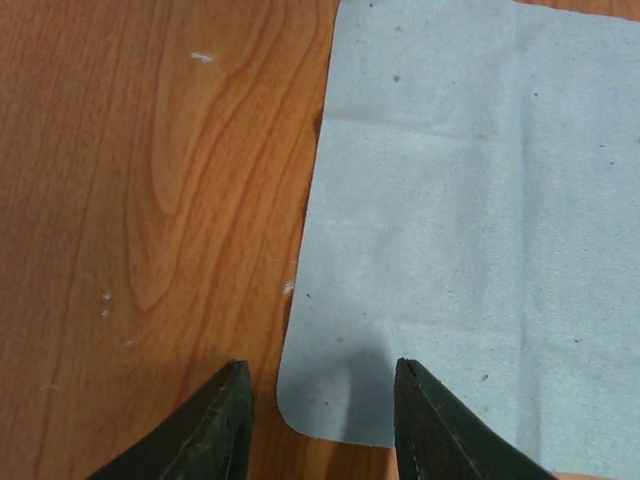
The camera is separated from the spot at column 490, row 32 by 5.0in.
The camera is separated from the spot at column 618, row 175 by 4.7in.
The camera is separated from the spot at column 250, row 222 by 4.3in.
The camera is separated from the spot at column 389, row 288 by 4.2in.
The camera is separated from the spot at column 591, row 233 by 4.5in.
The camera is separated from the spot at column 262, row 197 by 4.3in.
